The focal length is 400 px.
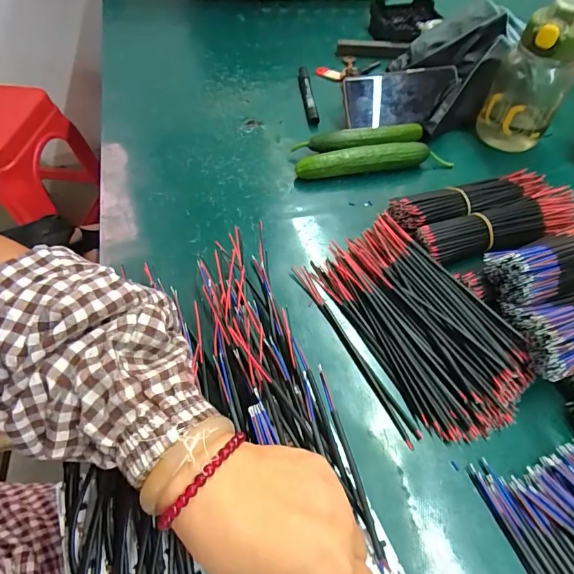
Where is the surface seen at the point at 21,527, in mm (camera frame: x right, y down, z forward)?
(-234, 212, 359)

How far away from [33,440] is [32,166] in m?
0.959

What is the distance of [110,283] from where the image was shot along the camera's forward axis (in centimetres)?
25.4

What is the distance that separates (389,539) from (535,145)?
530 millimetres

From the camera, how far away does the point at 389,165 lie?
493 millimetres

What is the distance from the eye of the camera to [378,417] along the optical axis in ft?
1.075

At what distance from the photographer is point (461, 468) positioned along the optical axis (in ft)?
1.008

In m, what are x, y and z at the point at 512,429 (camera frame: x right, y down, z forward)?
(0.185, 0.117, 0.325)

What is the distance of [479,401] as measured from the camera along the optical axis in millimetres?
318

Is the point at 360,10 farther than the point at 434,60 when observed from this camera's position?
Yes

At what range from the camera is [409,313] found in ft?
1.191

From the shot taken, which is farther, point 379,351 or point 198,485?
point 379,351

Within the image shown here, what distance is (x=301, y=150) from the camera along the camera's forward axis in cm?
50.7

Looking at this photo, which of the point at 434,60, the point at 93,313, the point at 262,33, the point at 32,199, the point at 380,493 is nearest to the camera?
the point at 93,313

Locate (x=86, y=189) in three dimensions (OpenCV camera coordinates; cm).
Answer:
(-66.9, -32.8, 133.8)

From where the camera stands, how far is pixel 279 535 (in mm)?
198

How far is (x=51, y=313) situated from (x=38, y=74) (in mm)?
1404

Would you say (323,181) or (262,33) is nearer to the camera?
(323,181)

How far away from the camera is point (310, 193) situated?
484 mm

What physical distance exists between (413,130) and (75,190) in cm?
121.4

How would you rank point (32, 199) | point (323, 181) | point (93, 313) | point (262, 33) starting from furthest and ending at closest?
1. point (32, 199)
2. point (262, 33)
3. point (323, 181)
4. point (93, 313)

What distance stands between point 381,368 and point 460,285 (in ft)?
0.364

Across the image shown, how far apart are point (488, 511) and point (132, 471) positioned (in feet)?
0.826
